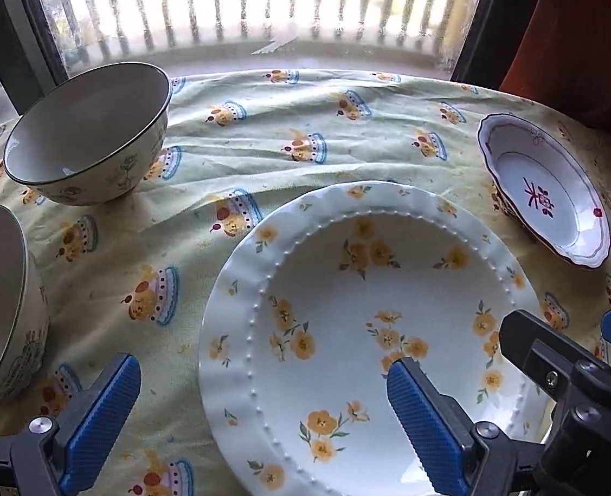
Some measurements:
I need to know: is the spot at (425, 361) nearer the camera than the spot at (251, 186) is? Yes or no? yes
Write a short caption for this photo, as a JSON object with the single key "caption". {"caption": "A gripper above a table set with patterned dishes"}
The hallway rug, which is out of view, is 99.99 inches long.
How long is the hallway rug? The hallway rug is 99.99 inches long.
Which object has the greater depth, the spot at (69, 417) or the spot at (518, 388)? the spot at (518, 388)
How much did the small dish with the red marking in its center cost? The photo doesn't show its price, so I can't tell.
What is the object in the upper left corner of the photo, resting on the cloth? A bowl
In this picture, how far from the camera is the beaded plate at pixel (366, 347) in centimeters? around 18.2 cm
